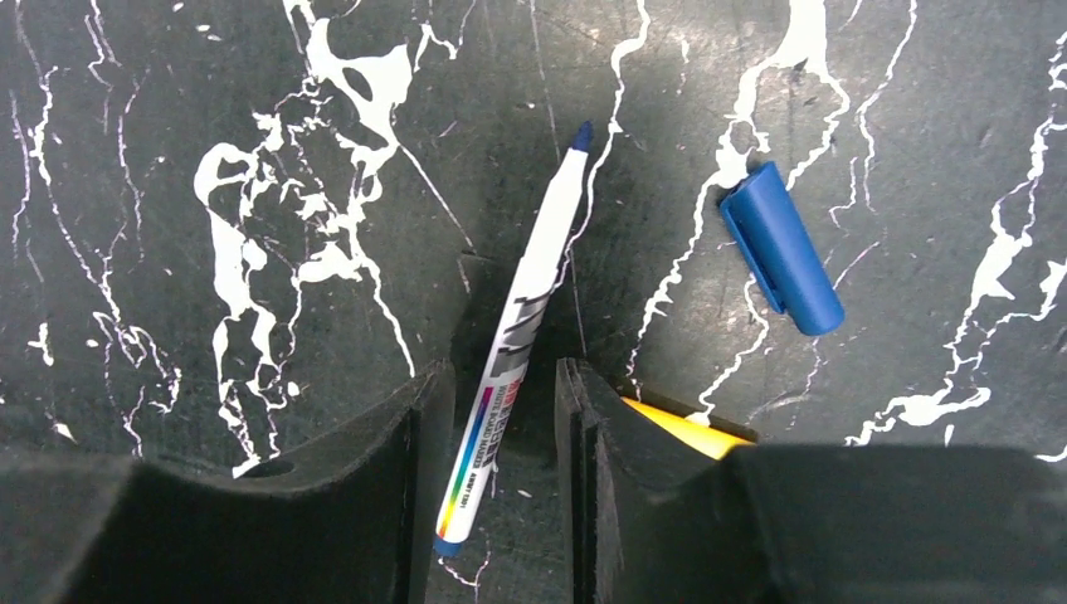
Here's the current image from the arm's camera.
<question>What would you say the width of the blue cap @ (758, 208) is? Report lengths in inches. Digits only.</question>
<answer>0.6</answer>
